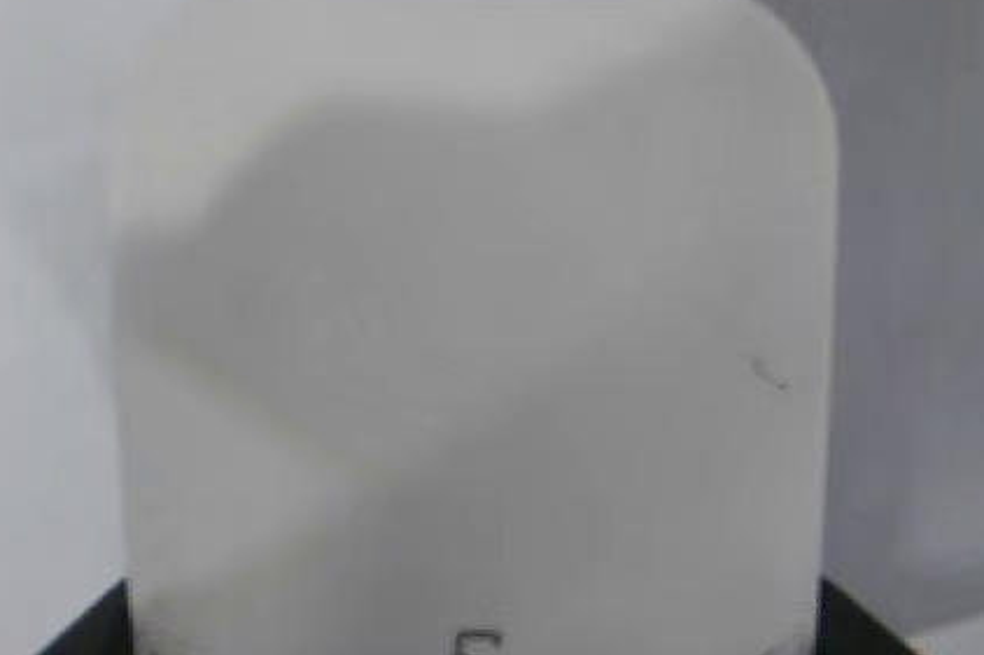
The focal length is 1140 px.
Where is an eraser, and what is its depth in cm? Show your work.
Position in the image: (476, 357)
Edge pixels: (127, 491), (824, 491)
Span in the image = 824 - 127 = 697 px
Actual span ≈ 5.9 cm
Depth = focal length · actual span / span in the image = 1140 · 5.9 / 697 = 9.6 cm
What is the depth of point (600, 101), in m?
0.09
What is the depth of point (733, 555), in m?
0.10
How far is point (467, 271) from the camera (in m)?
0.09
